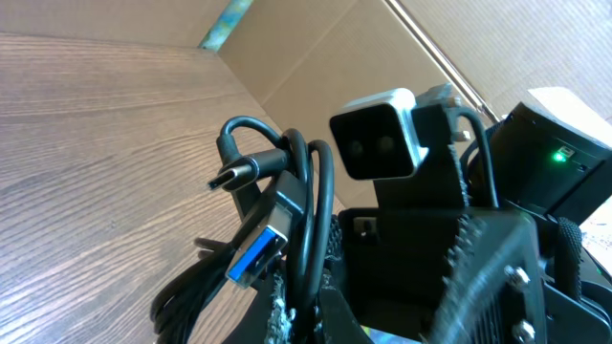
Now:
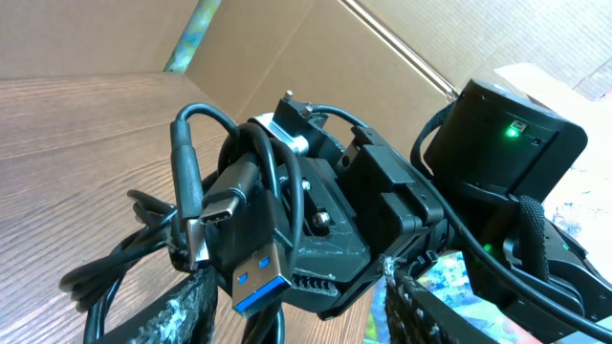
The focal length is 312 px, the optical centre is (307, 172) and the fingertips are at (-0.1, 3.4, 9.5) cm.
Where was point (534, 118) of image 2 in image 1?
[582, 146]
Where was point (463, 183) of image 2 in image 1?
[505, 200]
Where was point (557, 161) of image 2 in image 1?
[599, 187]
